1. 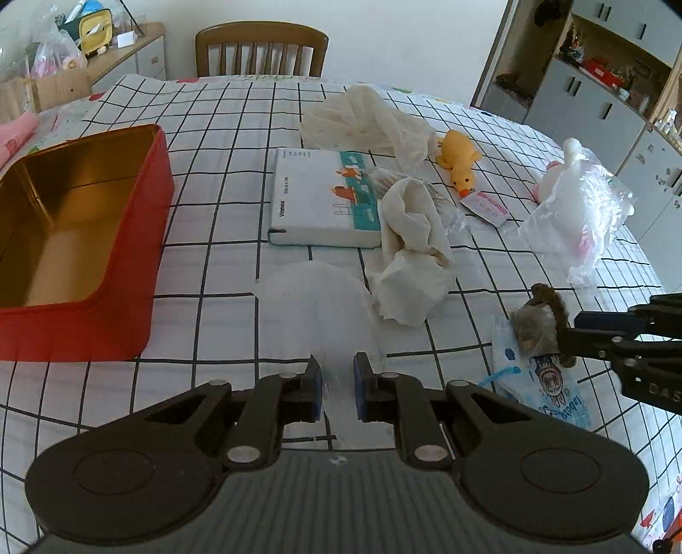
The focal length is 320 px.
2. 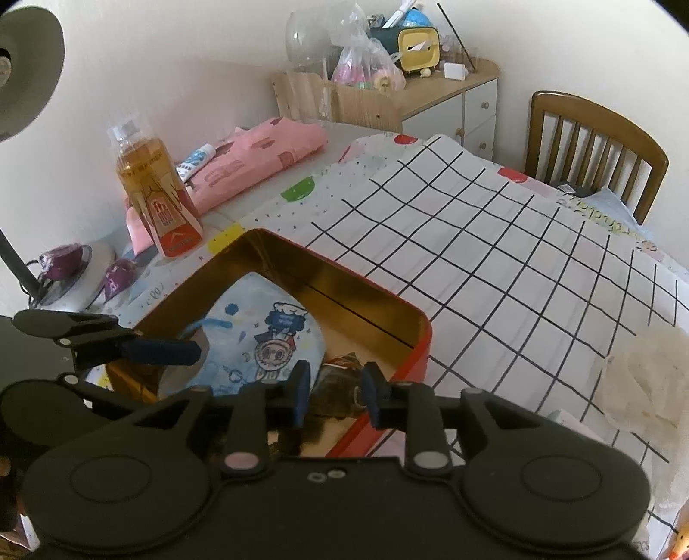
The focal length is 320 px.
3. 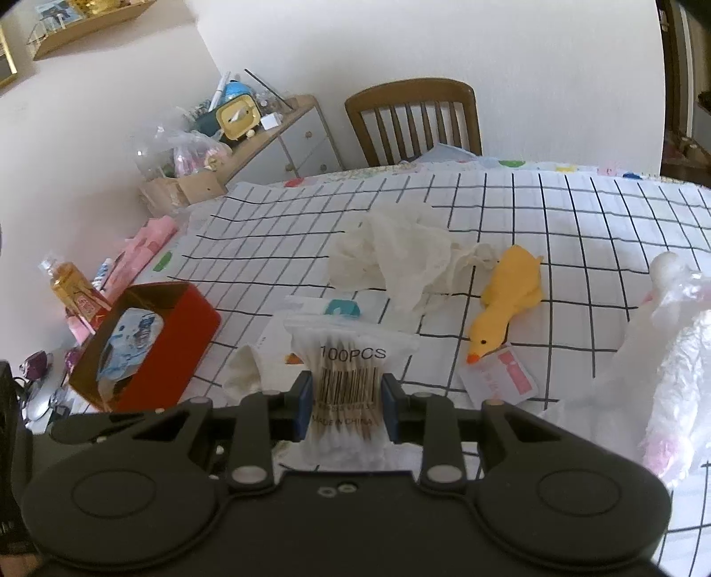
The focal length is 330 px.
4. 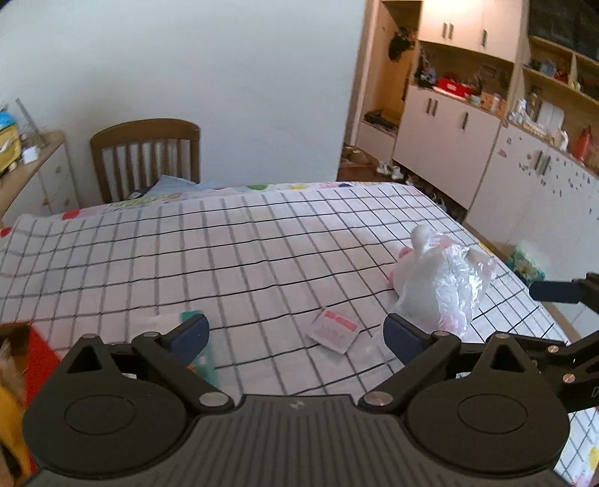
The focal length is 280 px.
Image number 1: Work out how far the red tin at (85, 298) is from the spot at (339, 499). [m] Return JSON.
{"estimate_m": 0.144}
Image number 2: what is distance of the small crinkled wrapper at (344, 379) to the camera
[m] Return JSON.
{"estimate_m": 0.208}
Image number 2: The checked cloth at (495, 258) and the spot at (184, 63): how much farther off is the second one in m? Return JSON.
{"estimate_m": 0.184}
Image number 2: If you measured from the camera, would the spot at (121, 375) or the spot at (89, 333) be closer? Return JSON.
{"estimate": "spot at (89, 333)"}
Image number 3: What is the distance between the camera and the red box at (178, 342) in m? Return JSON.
{"estimate_m": 0.333}
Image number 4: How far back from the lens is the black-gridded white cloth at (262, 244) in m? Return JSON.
{"estimate_m": 0.418}
